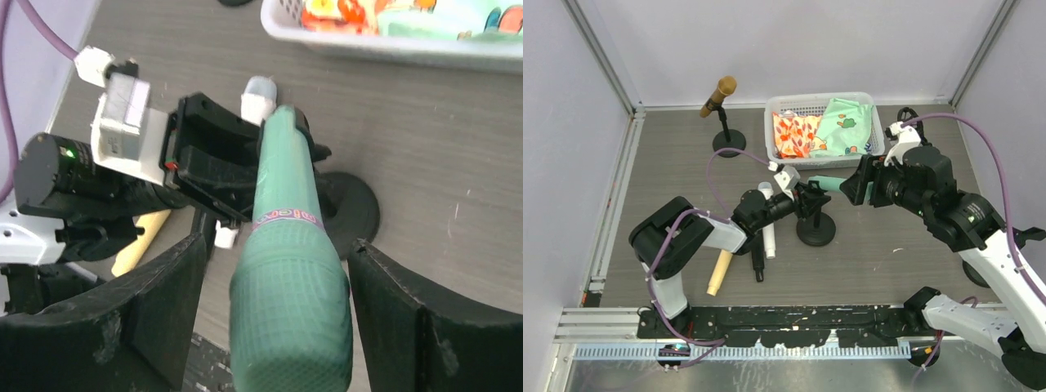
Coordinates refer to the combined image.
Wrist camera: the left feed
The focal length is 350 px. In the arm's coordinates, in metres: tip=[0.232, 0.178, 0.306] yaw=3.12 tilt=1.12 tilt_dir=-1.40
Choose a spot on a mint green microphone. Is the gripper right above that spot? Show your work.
Mint green microphone: at (288, 245)
Where the gripper would land: (373, 263)
Error right in the image: about 0.016 m, ignoring height (the point only appears left of the landing spot because of the viewpoint)
Error up in the image: about -0.004 m
Image right, in the arm's axes = (cos(yaw), sin(yaw)) = (cos(3.12), sin(3.12)) = (-1.000, 0.022)
Image up, in the arm's axes = (-sin(yaw), cos(yaw)) = (-0.022, -1.000)
Move = error right * image right + error up * image up = 0.016 * (-1.000, 0.022) + (-0.004) * (-0.022, -1.000) = (-0.016, 0.004) m
New position = tip + move = (0.232, 0.178) + (-0.016, 0.004) = (0.216, 0.182) m
Length of the move = sqrt((-0.016)^2 + 0.004^2) = 0.016 m
Lined up (within 0.02 m)? 0.016 < 0.02, so yes
